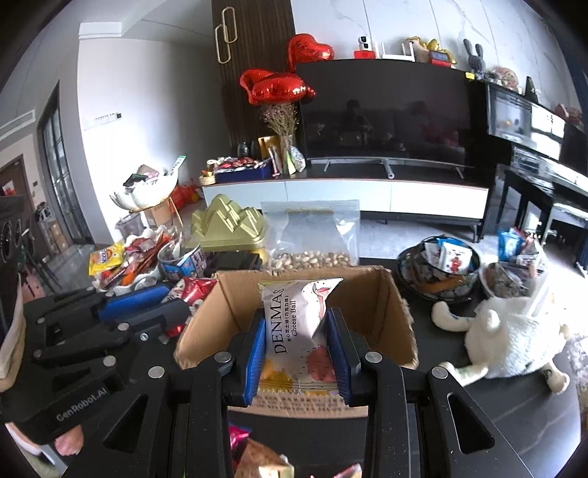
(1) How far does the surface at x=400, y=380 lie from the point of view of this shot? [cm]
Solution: Roughly 6.3 cm from the viewpoint.
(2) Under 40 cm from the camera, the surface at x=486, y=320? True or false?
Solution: True
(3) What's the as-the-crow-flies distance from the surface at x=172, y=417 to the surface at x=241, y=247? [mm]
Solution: Estimated: 440 mm.
